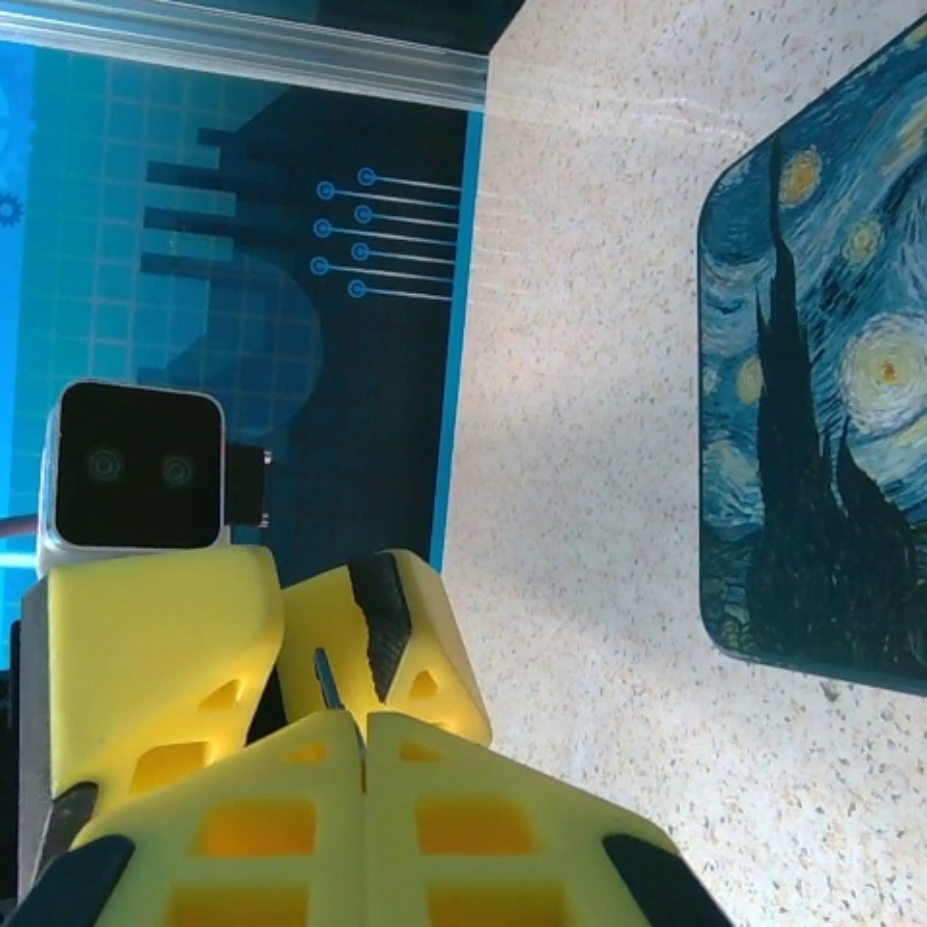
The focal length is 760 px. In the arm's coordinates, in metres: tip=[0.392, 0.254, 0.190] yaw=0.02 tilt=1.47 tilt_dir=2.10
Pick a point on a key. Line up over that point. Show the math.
Key: pixel (325, 680)
Where the gripper would land: right of the picture
Offset right in the picture ≈ -0.038 m
Offset up in the picture ≈ 0.022 m
Picture right, in the arm's axes = (cos(yaw), sin(yaw)) = (cos(0.02), sin(0.02)) = (1.000, 0.020)
Picture up, in the arm's axes = (-sin(yaw), cos(yaw)) = (-0.020, 1.000)
Move = offset right × picture right + offset up × picture up = -0.038 × (1.000, 0.020) + 0.022 × (-0.020, 1.000) = (-0.038, 0.021) m
Goal = tip + move = (0.392, 0.254) + (-0.038, 0.021) = (0.354, 0.275) m
Distance to move = √((-0.038)² + 0.021²) = 0.043 m
Lined up to begin with (within 0.02 m)? 0.043 ≥ 0.02, so no
